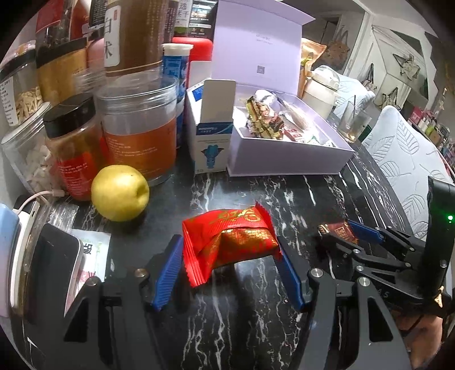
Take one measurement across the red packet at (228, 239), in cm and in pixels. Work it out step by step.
Actual size ≈ 5.9 cm
Endpoints: (182, 256), (272, 224)
Size in the image = √((272 − 182)² + (256 − 224)²) = 96 px
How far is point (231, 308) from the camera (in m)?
0.125
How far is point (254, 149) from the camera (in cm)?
19.6
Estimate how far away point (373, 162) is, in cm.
38.8
